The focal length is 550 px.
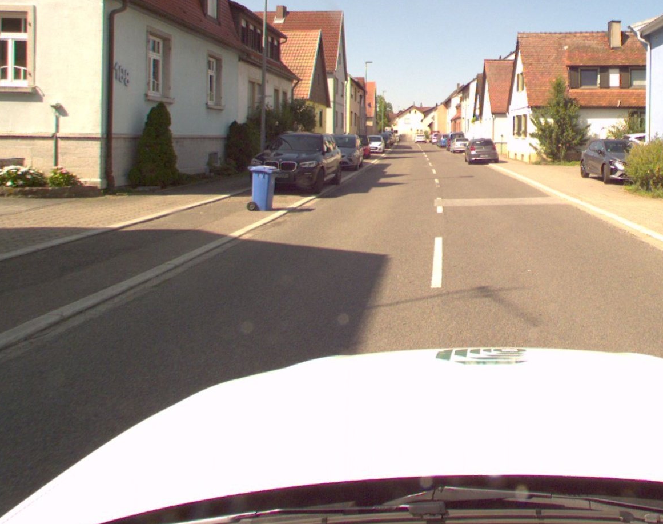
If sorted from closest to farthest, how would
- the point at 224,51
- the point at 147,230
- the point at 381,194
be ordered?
the point at 147,230
the point at 381,194
the point at 224,51

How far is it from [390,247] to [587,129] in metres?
23.8

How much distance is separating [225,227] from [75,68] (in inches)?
245

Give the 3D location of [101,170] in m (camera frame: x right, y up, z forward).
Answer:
(-4.99, 2.17, 14.14)

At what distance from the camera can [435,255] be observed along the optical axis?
7.47 m

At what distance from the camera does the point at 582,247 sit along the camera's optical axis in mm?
7286

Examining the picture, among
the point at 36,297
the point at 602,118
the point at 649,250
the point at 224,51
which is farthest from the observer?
the point at 602,118

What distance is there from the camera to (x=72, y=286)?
679 centimetres

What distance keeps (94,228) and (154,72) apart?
810 cm

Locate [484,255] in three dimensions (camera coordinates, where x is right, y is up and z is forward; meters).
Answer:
(2.04, 0.05, 7.27)

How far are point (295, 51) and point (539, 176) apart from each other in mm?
21892

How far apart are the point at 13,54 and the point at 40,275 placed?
40.3 ft

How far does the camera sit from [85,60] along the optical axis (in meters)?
13.5

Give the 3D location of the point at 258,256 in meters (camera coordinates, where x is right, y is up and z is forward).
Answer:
(-0.89, 0.11, 8.14)

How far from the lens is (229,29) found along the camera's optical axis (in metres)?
21.5

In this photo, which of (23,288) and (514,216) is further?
(514,216)

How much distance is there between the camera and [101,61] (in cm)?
1353

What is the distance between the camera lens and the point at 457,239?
843 centimetres

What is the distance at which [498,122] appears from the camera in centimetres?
4087

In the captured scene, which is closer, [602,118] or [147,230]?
[147,230]

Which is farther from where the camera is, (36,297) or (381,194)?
(381,194)

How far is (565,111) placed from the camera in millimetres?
26201

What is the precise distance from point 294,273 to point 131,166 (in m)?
9.74
